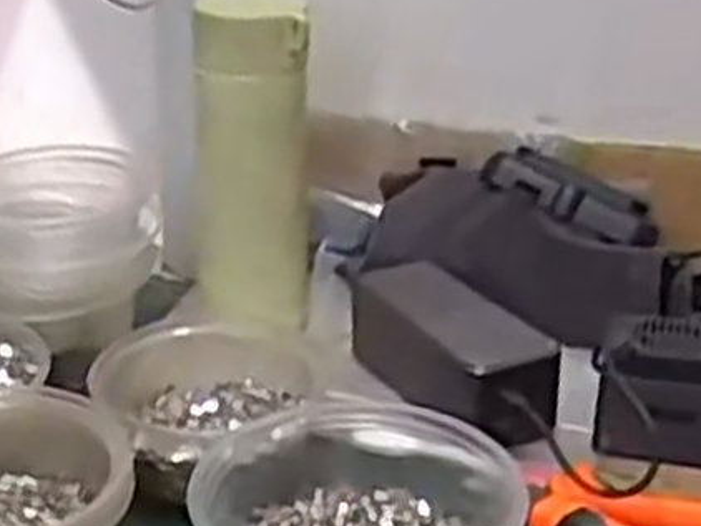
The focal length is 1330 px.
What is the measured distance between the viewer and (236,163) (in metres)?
0.731

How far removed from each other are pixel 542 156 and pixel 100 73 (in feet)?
1.067

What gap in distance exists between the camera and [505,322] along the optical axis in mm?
685

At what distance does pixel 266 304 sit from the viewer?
792 mm

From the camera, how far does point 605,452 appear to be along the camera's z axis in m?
0.653

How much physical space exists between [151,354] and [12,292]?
83 mm

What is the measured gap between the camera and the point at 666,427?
0.639m

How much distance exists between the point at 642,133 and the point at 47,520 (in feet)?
1.484

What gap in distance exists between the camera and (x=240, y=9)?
701mm

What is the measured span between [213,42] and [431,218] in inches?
7.02

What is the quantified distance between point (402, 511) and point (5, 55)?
1.781 ft

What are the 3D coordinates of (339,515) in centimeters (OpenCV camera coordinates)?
(-0.5, 11.4, 59.6)

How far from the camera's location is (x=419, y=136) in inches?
33.16

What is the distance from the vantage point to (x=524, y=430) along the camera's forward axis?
646 millimetres

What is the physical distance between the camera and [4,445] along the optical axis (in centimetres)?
57.8

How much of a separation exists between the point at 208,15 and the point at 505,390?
0.247 metres

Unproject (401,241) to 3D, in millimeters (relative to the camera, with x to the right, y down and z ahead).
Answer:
(29, -13, 798)

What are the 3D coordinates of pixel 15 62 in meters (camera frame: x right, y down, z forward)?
(-0.248, -0.149, 0.972)
